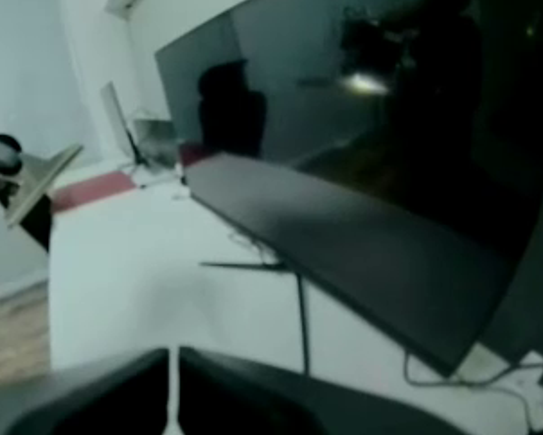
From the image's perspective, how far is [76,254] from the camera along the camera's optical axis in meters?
0.62

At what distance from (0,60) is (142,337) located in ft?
6.38

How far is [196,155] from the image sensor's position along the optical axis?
541mm

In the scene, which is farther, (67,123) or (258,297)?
(67,123)

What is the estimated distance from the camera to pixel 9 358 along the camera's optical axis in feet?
3.01

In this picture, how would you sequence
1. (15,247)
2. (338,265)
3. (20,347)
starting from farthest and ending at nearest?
1. (15,247)
2. (20,347)
3. (338,265)

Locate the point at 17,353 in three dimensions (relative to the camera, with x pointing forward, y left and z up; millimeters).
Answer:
(963, 1344, -798)

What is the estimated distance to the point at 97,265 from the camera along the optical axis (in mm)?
576

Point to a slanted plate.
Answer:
(53,177)

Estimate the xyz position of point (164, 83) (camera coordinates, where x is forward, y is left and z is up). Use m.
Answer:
(0.515, 0.213, 0.293)

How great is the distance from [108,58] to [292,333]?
1965 millimetres

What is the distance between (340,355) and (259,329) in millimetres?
132

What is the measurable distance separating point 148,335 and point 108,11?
2044 millimetres

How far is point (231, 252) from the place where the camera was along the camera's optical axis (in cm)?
63.5

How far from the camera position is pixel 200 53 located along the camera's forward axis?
0.37 metres

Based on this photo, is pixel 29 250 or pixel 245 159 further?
pixel 29 250

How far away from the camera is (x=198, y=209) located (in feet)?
2.77

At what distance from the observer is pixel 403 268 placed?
271mm
